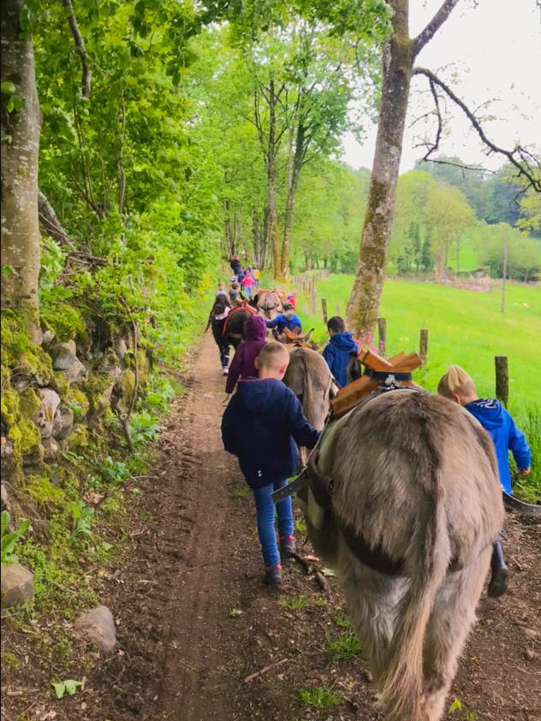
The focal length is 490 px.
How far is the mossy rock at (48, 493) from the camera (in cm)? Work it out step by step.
Opposite edges: (25, 491), (63, 491)
Actual size ≈ 28.9 cm
Size in pixels = 63 − 25 = 38 px
Depth = focal length × actual size ÷ size in pixels = 490 × 28.9 ÷ 38 = 372.7 cm
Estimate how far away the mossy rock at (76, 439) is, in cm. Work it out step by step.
Opposite edges: (76, 424), (76, 451)
Actual size ≈ 25.6 cm
Size in pixels = 451 − 424 = 27 px
Depth = focal length × actual size ÷ size in pixels = 490 × 25.6 ÷ 27 = 464.6 cm
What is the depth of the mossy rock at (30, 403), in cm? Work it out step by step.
Opposite edges: (30, 387), (31, 420)
Actual size ≈ 24.6 cm
Size in pixels = √((31 − 30)² + (420 − 387)²) = 33 px
Depth = focal length × actual size ÷ size in pixels = 490 × 24.6 ÷ 33 = 365.3 cm
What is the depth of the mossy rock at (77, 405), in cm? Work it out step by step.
Opposite edges: (69, 388), (86, 415)
Actual size ≈ 28.7 cm
Size in pixels = √((86 − 69)² + (415 − 388)²) = 32 px
Depth = focal length × actual size ÷ size in pixels = 490 × 28.7 ÷ 32 = 439.5 cm
